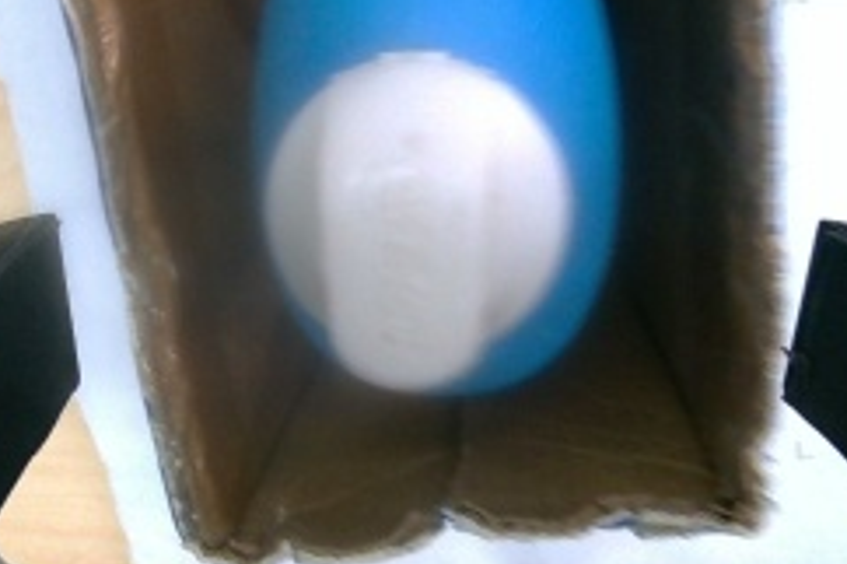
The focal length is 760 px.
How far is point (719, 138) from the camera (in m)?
0.11
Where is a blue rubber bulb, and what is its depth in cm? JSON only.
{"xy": [439, 120], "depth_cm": 7.6}
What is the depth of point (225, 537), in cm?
13.9
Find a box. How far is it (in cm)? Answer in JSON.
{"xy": [323, 471], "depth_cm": 15.2}
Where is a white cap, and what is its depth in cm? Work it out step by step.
Pixel: (418, 187)
Edges: (308, 105), (520, 318)
Size in pixels = sqrt((520 - 308)^2 + (318 - 105)^2) = 301 px
Actual size ≈ 3.2 cm
Depth = focal length * actual size / size in pixels = 760 * 3.2 / 301 = 8.1 cm
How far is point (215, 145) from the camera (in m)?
0.15
